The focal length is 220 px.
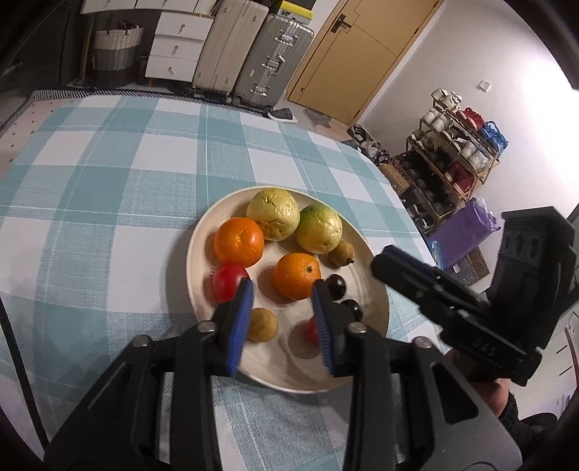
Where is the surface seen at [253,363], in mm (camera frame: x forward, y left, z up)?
(157, 25, -112)

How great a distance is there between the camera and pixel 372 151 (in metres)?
2.13

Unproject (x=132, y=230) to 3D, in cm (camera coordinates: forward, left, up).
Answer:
(18.8, 15.2, -0.4)

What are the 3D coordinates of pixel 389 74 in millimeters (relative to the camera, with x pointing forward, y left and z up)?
(2066, -1315, 1906)

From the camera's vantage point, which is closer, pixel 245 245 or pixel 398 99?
pixel 245 245

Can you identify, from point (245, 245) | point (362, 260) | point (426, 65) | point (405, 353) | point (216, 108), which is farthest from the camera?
point (426, 65)

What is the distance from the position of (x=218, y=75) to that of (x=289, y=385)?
1831 mm

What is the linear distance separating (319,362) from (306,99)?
2.67 m

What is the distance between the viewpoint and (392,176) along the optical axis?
1.72m

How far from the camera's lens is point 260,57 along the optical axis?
1284 mm

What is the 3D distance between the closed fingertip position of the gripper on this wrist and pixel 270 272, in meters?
0.10

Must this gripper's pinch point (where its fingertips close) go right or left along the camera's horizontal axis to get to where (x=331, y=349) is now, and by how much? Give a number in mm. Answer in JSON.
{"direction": "right", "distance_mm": 18}

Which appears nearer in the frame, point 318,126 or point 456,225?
point 456,225

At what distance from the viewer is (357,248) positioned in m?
0.29

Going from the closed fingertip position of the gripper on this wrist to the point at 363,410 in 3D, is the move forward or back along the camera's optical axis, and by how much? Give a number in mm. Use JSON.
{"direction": "back", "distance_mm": 91}

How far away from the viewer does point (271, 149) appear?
39.1 cm

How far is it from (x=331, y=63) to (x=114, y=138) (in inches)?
98.15

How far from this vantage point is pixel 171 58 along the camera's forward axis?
3.742 ft

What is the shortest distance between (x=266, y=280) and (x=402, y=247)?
0.31 metres

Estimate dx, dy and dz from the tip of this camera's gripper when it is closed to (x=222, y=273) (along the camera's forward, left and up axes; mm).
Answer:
(44, 50, -3)

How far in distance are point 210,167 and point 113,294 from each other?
0.21 metres

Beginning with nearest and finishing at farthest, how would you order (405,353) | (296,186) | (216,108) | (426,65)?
(405,353) → (296,186) → (216,108) → (426,65)

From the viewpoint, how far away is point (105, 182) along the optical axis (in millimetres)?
198

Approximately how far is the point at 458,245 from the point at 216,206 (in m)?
1.86

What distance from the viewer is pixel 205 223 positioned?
199mm

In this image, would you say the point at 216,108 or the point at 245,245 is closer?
the point at 245,245

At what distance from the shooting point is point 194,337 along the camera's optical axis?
80 millimetres
